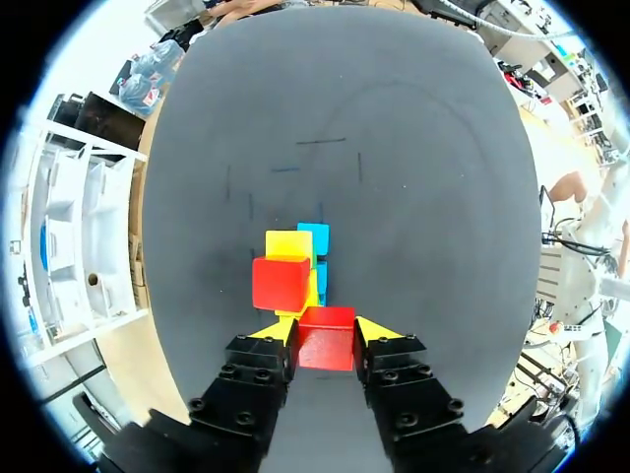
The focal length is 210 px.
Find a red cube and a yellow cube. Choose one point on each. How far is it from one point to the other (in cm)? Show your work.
Red cube: at (279, 281), depth ≈ 11.4 cm
Yellow cube: at (283, 243), depth ≈ 14.4 cm
Difference in the image plane ≈ 2.1 cm
Depth difference = 14.4 - 11.4 = 3.0 cm
Straight-line distance = √(difference in the image plane² + depth difference²) = √(2.1² + 3.0²) = 3.7 cm
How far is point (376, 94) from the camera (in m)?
0.22
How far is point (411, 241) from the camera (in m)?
0.23
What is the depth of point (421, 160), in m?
0.22
